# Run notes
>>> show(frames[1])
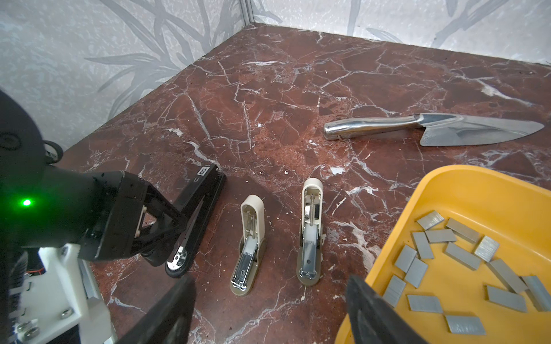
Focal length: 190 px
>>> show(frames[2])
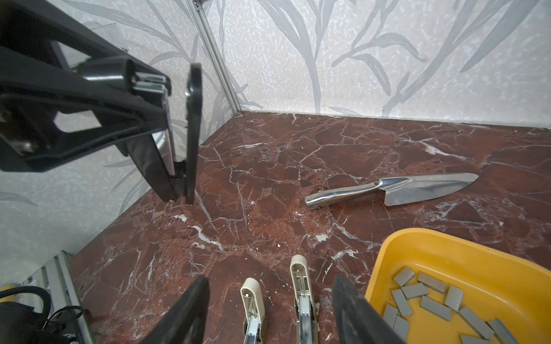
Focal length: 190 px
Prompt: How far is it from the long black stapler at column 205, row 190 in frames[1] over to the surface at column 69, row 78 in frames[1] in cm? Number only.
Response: 49.2

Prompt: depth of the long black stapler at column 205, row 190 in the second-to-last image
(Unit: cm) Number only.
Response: 28.6

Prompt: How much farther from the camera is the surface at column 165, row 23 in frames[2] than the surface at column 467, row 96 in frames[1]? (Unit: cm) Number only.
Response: 29.2

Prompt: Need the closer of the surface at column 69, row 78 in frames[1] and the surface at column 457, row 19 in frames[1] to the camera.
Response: surface at column 457, row 19 in frames[1]

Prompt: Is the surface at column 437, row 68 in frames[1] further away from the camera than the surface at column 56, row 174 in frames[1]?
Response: yep

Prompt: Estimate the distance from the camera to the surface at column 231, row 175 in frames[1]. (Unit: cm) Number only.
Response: 33.2

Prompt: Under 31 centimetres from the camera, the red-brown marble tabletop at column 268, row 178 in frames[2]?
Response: nope

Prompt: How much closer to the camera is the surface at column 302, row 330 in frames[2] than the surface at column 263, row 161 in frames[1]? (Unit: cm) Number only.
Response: 8.3

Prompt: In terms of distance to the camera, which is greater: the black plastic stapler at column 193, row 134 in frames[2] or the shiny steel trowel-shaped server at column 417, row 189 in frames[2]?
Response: shiny steel trowel-shaped server

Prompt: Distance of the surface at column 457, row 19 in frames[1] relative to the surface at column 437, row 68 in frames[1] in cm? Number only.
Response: 11.6

